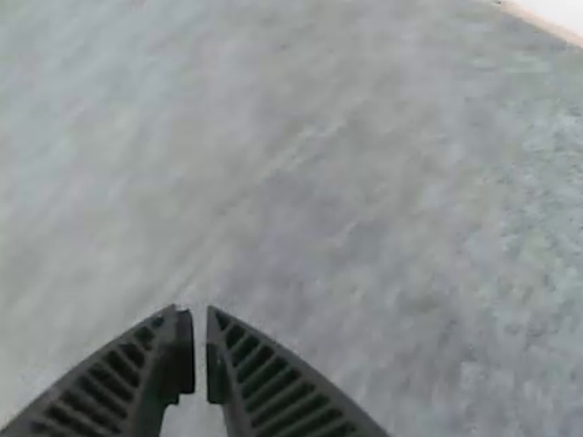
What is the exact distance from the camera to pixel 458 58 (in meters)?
0.251

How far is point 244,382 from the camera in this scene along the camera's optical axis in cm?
10.8

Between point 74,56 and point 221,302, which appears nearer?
point 221,302

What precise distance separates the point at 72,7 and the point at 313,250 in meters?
0.142

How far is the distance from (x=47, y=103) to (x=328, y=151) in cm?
10.9

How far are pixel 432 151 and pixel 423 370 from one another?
8.0cm

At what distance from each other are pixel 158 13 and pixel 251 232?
0.102 metres

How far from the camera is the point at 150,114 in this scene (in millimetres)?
235

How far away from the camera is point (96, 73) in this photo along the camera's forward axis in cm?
24.1

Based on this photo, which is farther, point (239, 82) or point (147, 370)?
point (239, 82)

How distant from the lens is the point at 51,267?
0.210 metres

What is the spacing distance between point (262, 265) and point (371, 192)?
0.048 m

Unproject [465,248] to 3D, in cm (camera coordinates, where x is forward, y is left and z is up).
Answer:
(22.2, -5.9, -1.1)

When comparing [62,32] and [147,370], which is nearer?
[147,370]

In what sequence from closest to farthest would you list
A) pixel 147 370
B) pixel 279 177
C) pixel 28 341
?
pixel 147 370, pixel 28 341, pixel 279 177

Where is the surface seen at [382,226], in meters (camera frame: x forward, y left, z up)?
(0.223, -0.032, -0.003)

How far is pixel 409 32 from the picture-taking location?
255 mm

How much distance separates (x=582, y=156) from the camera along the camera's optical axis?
23.7cm

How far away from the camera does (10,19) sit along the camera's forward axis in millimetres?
248

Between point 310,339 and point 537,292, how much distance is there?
0.078 meters

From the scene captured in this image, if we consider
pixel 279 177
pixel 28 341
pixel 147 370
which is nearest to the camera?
pixel 147 370

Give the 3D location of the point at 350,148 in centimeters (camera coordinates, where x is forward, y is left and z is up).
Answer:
(23.4, -2.1, 2.6)

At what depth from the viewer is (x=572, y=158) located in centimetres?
23.7
